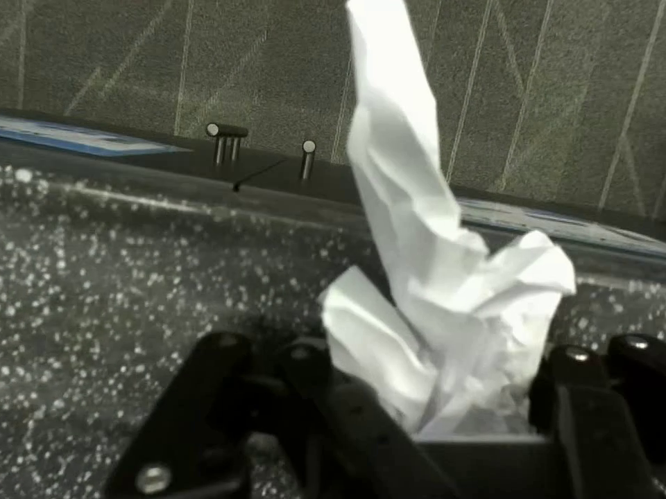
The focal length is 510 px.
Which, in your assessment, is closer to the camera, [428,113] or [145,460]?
[145,460]

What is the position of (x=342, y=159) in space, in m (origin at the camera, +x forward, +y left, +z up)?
(0.997, -0.017, 0.177)

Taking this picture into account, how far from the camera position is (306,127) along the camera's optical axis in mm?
987

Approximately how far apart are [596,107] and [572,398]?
3.353 feet

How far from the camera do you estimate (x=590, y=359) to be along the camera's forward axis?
5.14 inches

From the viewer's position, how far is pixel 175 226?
15.2 centimetres

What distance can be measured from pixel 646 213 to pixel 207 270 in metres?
1.082

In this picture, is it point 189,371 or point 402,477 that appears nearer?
point 402,477

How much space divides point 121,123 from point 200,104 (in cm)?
16.2

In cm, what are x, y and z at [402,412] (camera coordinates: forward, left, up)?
(13.0, -1.8, -4.2)

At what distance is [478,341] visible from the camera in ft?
0.413

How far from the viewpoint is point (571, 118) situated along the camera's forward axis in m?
0.980

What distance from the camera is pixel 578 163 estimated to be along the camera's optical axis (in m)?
0.998

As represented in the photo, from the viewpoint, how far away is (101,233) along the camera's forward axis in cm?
15.3

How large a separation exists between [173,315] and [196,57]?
91.7cm

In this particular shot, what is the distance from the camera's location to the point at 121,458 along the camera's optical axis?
86 mm

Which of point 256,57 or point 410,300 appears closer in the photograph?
point 410,300

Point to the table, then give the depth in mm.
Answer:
[40, 297], 157 mm
